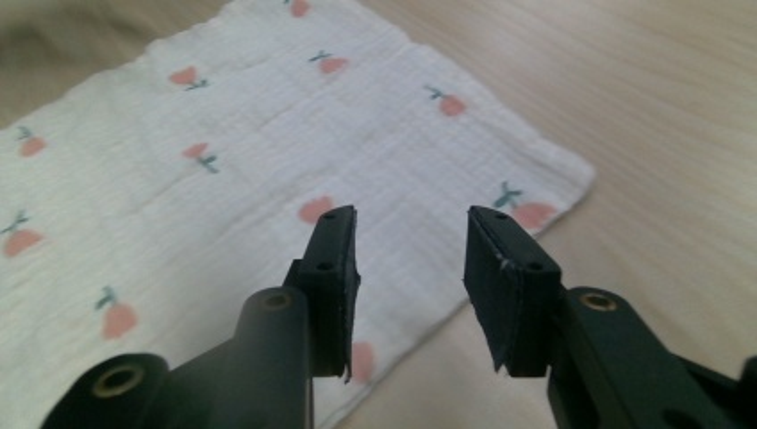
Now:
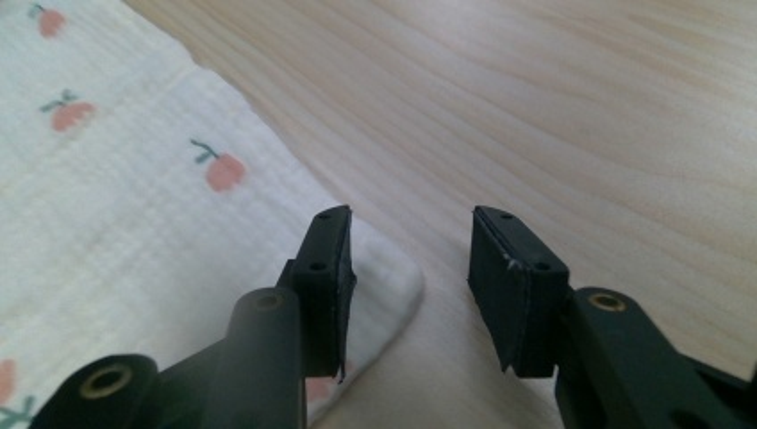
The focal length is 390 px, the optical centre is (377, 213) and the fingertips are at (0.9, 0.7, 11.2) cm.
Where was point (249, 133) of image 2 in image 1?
[465, 84]
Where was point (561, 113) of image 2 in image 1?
[678, 92]
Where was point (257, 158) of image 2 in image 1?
[474, 99]
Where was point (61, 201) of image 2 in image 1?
[336, 115]
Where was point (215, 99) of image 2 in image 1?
[435, 63]
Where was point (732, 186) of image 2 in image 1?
out of view
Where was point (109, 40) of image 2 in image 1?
[345, 22]
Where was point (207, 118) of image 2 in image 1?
[433, 74]
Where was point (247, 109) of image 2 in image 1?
[461, 71]
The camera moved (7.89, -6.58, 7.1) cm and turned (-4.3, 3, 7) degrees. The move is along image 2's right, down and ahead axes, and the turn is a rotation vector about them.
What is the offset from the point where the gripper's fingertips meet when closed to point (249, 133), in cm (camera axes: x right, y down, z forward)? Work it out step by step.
Same point in image 1: (465, 84)
Lens distortion: small
Corrected for the turn = (465, 84) rotated by (4.3, -3, -7) degrees = (428, 43)
Disparity in x = 428 - 249 = 179 px
Pixels from centre = 428 - 377 = 51 px
Depth = (focal length * move right - pixels from centre * move ahead) / disparity = (390 * 7.89 - 51 * 7.1) / 179 = (3077.1 - 362.1) / 179 = 2715 / 179 = 15.2 cm
Right of the camera = (x - centre x) * depth / focal length = (249 - 377) * 15.2 / 390 = -5.0 cm
Down from the camera = (y - centre y) * depth / focal length = (133 - 213) * 15.2 / 390 = -3.1 cm
From the fingertips = (right, down, depth) - fingertips = (-5.0, -3.1, 15.2) - (0.9, 0.7, 11.2) = (-5.9, -3.8, 4.0) cm
Between the fingers? no
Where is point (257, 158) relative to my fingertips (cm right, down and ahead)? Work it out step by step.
Same point in image 1: (474, 99)
Lens distortion: small
Corrected for the turn = (474, 99) rotated by (4.3, -3, -7) degrees = (438, 58)
Disparity in x = 438 - 257 = 181 px
Pixels from centre = 438 - 377 = 61 px
Depth = (focal length * move right - pixels from centre * move ahead) / disparity = (390 * 7.89 - 61 * 7.1) / 181 = (3077.1 - 433.1) / 181 = 2644 / 181 = 14.6 cm
Right of the camera = (x - centre x) * depth / focal length = (257 - 377) * 14.6 / 390 = -4.5 cm
Down from the camera = (y - centre y) * depth / focal length = (158 - 213) * 14.6 / 390 = -2.1 cm
From the fingertips = (right, down, depth) - fingertips = (-4.5, -2.1, 14.6) - (0.9, 0.7, 11.2) = (-5.4, -2.8, 3.4) cm
Between the fingers? no
